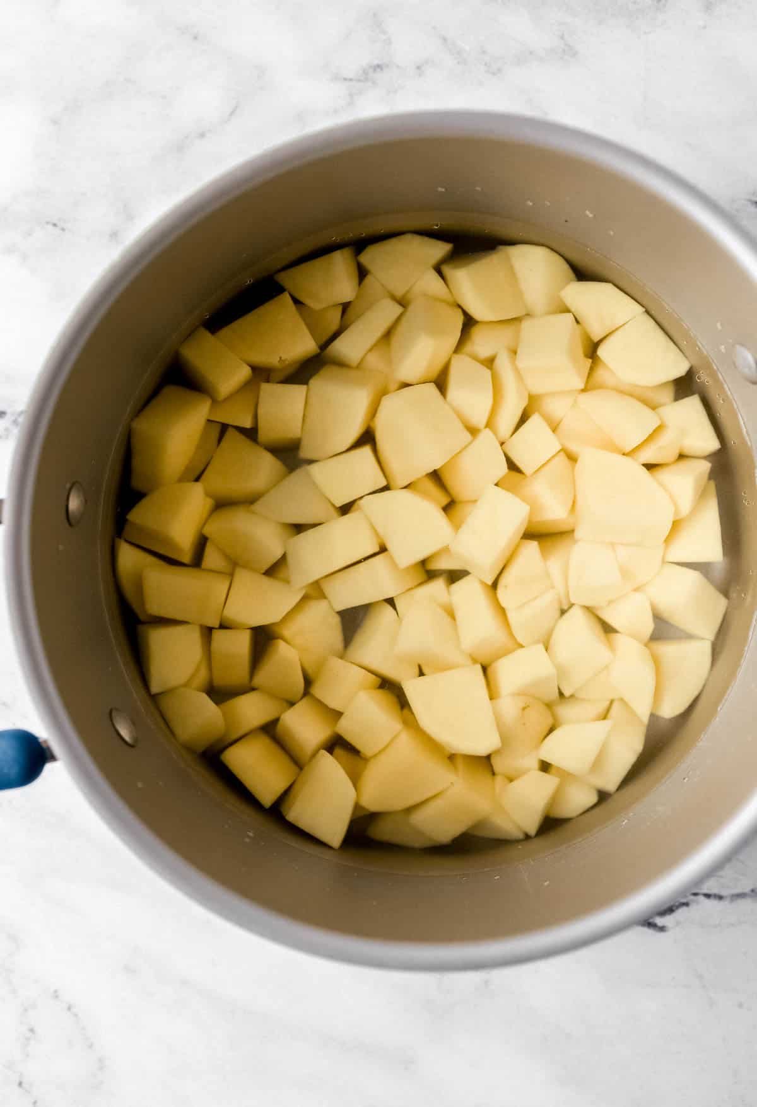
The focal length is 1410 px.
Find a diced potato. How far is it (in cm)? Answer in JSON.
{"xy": [416, 433], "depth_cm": 41.1}
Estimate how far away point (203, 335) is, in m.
0.413
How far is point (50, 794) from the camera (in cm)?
41.7
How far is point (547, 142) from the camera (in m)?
0.355
